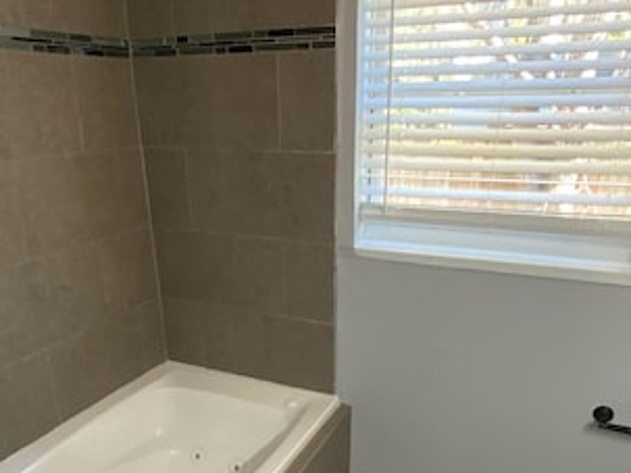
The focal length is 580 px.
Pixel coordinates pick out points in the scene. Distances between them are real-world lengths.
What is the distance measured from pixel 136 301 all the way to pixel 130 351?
190 millimetres

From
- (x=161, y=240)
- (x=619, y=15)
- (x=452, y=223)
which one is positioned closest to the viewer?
(x=619, y=15)

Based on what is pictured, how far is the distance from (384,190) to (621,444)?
3.41ft

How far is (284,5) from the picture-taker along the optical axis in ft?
5.95

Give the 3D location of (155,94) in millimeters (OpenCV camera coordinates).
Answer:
(-547, -461, 2054)

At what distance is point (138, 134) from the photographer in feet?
6.94

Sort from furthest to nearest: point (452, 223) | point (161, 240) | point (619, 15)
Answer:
point (161, 240), point (452, 223), point (619, 15)

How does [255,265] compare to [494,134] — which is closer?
[494,134]

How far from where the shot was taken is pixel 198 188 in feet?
6.74

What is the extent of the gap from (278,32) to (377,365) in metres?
1.09

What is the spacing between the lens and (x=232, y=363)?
2175 mm

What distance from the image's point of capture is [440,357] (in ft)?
6.00

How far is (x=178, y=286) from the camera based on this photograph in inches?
86.5

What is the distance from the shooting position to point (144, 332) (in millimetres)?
2186

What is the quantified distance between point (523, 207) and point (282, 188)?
742mm

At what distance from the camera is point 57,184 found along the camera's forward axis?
70.7 inches

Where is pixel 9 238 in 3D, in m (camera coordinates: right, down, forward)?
(-0.87, 0.02, 1.65)

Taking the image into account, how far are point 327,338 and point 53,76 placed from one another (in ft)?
3.83

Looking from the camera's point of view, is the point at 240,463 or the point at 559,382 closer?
the point at 559,382

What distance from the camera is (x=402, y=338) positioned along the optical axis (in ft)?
6.13

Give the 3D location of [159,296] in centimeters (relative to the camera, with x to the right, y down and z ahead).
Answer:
(-62, 25, 225)

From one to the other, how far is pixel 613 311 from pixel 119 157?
1.62m

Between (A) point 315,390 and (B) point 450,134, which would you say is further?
(A) point 315,390
